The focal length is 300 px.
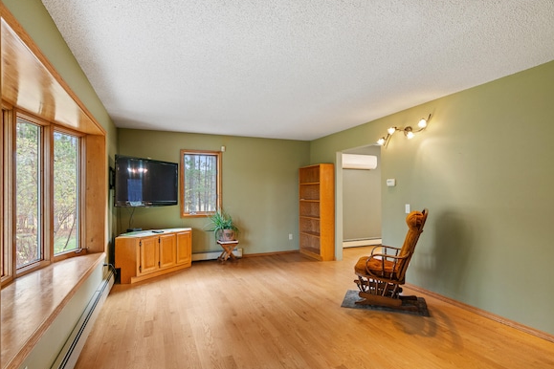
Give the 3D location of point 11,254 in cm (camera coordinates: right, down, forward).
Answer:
(-204, 54, 232)

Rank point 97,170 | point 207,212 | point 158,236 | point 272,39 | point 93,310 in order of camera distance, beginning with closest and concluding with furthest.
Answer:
point 272,39
point 93,310
point 97,170
point 158,236
point 207,212

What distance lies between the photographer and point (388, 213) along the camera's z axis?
14.8ft

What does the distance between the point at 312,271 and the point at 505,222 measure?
2869 millimetres

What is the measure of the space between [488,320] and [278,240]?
4.00m

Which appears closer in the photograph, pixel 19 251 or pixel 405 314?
pixel 19 251

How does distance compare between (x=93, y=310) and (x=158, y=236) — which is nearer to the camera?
(x=93, y=310)

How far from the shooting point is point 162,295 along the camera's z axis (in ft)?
12.5

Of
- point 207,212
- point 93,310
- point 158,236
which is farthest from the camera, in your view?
point 207,212

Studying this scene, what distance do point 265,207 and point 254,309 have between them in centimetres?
309

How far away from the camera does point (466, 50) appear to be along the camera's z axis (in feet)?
8.03

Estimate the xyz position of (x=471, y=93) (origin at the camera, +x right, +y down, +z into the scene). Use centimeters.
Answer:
(215, -101, 333)

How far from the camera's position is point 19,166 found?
253 cm

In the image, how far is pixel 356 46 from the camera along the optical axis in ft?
7.86

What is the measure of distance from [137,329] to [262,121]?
3347 millimetres

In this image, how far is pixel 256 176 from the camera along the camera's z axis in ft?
20.5

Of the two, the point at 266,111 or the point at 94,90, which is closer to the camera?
the point at 94,90

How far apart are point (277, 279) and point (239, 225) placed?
1836 millimetres

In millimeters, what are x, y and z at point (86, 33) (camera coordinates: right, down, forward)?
(-1372, -1085, 2203)

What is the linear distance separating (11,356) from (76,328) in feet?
4.45

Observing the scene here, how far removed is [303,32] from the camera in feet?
7.15

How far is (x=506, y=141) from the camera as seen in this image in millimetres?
3011

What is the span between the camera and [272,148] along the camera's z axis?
6.41 meters
